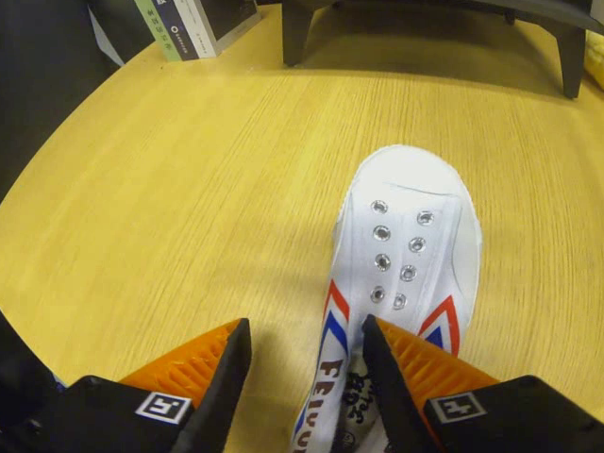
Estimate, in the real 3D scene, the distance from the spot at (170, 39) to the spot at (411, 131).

I'd say 34.7 cm.

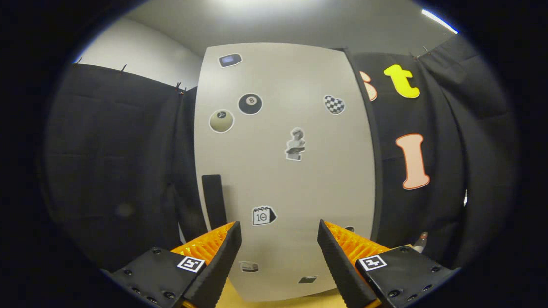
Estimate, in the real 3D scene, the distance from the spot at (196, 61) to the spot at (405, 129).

I'd say 230.8 cm.

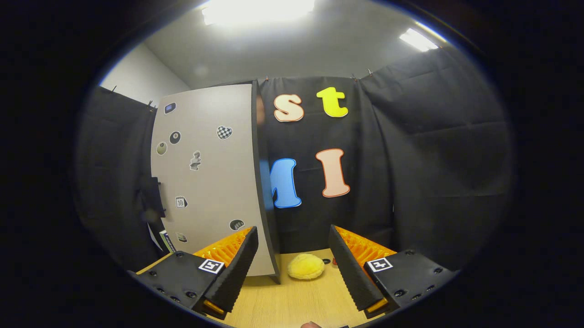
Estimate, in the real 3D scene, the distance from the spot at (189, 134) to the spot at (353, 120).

I'd say 89.1 cm.

